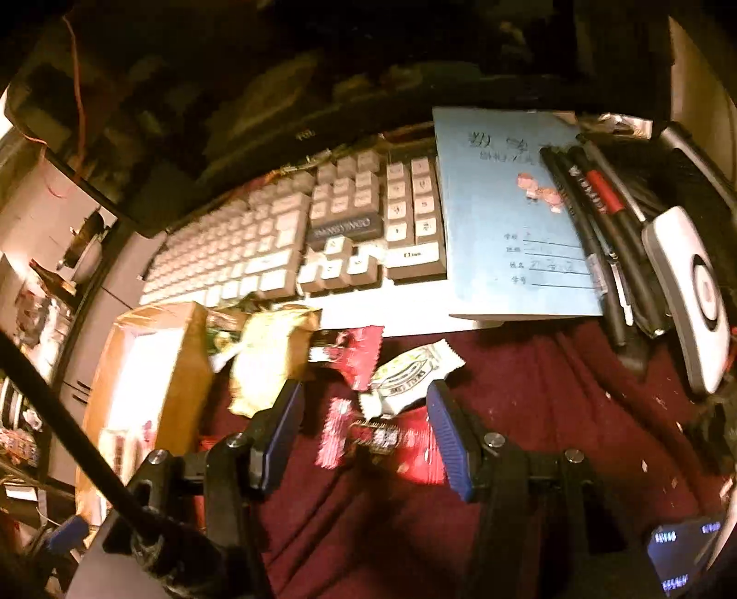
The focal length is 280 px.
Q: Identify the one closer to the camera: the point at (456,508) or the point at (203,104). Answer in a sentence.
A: It looks like the point at (456,508) is nearer.
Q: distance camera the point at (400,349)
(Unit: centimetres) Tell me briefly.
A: Roughly 16 cm from the viewpoint.
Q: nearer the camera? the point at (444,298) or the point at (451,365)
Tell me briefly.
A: The point at (451,365), it seems.
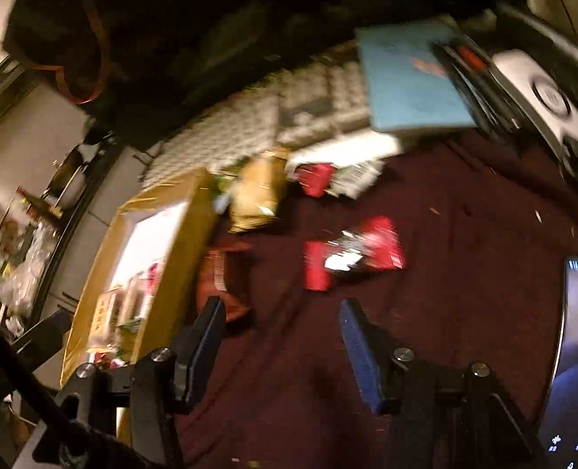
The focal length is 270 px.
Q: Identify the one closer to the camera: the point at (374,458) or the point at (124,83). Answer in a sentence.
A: It looks like the point at (374,458) is nearer.
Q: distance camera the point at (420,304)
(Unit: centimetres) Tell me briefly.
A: Roughly 14 cm from the viewpoint.
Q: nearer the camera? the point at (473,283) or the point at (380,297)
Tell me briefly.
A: The point at (473,283), it seems.
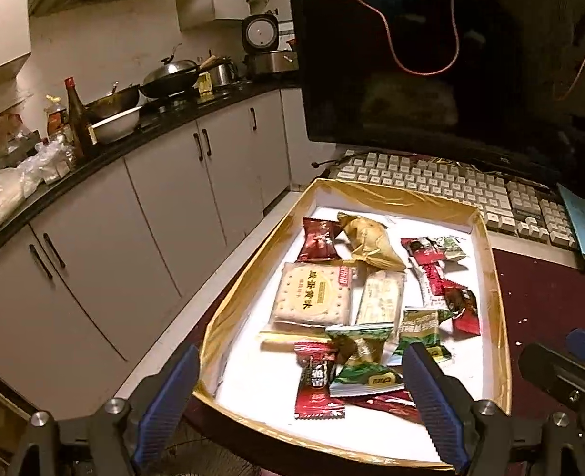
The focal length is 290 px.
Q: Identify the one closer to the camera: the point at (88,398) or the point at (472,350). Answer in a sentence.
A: It looks like the point at (472,350) is nearer.
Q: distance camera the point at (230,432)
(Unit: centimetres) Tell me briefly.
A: Roughly 18 cm from the viewpoint.
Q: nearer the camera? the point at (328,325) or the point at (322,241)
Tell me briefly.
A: The point at (328,325), it seems.
